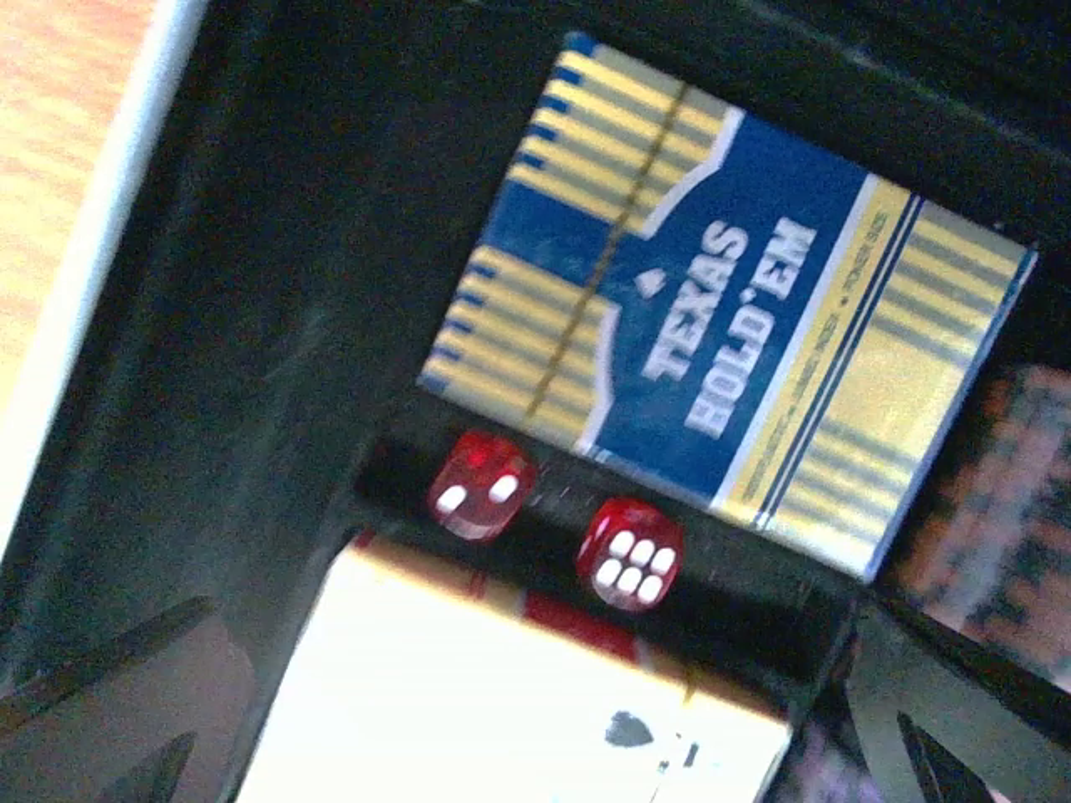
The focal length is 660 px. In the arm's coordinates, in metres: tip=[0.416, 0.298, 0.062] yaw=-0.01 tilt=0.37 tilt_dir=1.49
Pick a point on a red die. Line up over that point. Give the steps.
Red die: pixel (630, 556)
Spot straight below the gripper: (539, 557)
Offset right in the image: about 0.017 m
Offset up in the image: about 0.001 m
Image right, in the arm's axes = (cos(yaw), sin(yaw)) = (cos(-0.01), sin(-0.01)) = (1.000, -0.010)
Image up, in the arm's axes = (-sin(yaw), cos(yaw)) = (0.010, 1.000)
Move = offset right * image right + offset up * image up = 0.017 * (1.000, -0.010) + 0.001 * (0.010, 1.000) = (0.017, 0.001) m
New position = tip + move = (0.416, 0.298) + (0.017, 0.001) = (0.433, 0.299) m
Length of the move = sqrt(0.017^2 + 0.001^2) = 0.017 m
Lined up to begin with (within 0.02 m)? 0.017 < 0.02, so yes
